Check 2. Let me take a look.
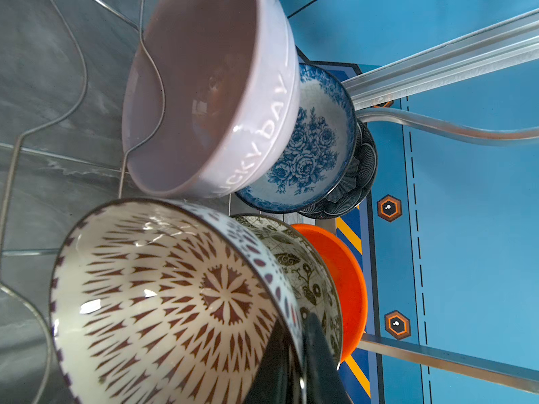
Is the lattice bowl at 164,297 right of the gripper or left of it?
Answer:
left
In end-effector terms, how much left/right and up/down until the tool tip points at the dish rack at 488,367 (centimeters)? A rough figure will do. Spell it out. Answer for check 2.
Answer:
seventeen centimetres right / thirteen centimetres down
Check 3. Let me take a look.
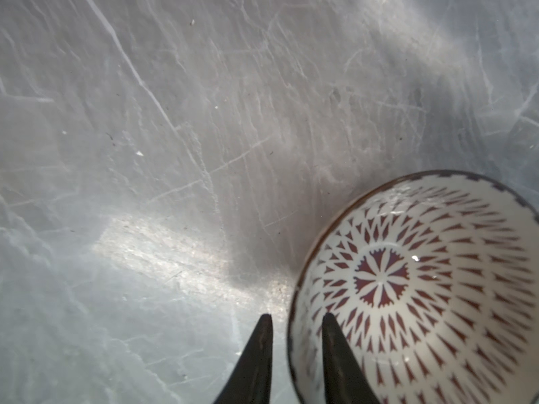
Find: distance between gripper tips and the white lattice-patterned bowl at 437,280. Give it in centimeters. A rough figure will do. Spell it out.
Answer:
eight centimetres
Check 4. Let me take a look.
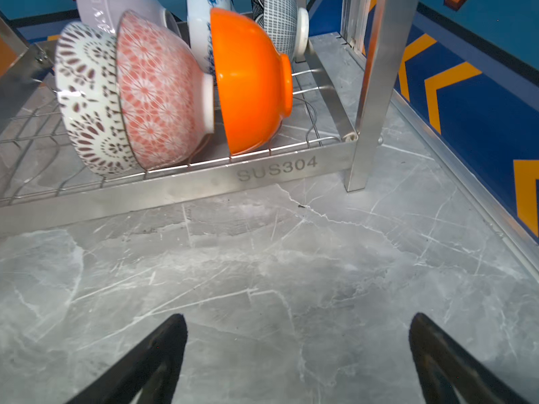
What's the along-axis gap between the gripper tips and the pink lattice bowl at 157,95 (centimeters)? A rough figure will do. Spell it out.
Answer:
ten centimetres
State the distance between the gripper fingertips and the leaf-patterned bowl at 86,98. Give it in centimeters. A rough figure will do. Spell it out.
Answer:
nineteen centimetres
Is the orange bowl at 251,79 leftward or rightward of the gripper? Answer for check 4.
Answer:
left
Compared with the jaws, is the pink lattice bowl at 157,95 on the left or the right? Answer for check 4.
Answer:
left
